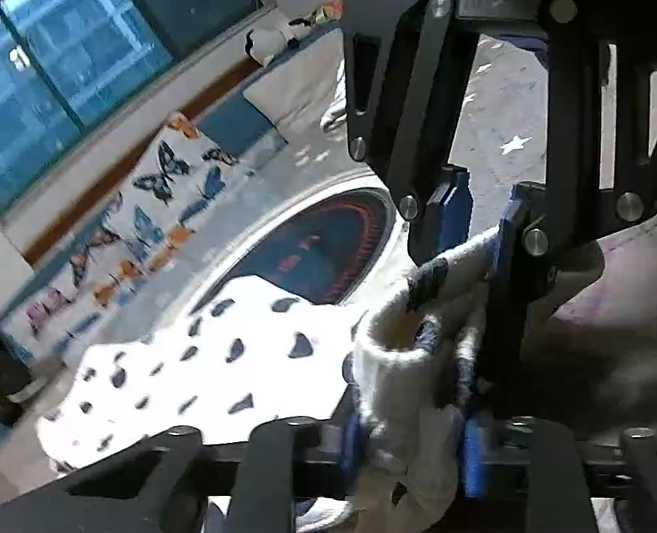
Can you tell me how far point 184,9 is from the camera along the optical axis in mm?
3039

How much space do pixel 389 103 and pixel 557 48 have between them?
0.057 metres

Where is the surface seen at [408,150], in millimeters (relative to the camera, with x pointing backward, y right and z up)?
(-151, 22, 33)

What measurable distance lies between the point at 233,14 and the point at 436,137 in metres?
3.497

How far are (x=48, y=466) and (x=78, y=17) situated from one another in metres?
3.091

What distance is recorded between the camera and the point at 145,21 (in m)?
2.932

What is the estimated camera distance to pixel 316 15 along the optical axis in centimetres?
267.3

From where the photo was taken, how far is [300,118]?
231.9 cm

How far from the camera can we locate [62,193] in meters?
2.537

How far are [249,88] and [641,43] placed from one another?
7.891ft

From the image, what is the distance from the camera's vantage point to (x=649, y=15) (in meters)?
0.094

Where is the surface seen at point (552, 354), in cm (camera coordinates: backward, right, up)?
(-18.2, 8.0, -3.2)

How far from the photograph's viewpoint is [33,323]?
185.2 cm

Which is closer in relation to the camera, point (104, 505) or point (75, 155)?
point (104, 505)

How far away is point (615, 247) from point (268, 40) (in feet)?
8.562

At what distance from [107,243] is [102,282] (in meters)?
0.160

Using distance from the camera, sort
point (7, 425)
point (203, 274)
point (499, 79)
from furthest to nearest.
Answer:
point (7, 425)
point (203, 274)
point (499, 79)

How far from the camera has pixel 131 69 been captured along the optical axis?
9.600 ft

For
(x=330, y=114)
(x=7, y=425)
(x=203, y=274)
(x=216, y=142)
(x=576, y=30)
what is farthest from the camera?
(x=216, y=142)

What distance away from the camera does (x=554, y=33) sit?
11.1 cm

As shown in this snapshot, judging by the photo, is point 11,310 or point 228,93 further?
point 228,93

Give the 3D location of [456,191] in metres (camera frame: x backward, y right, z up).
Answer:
(-0.157, 0.038, 0.022)

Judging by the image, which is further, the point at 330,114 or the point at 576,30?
the point at 330,114
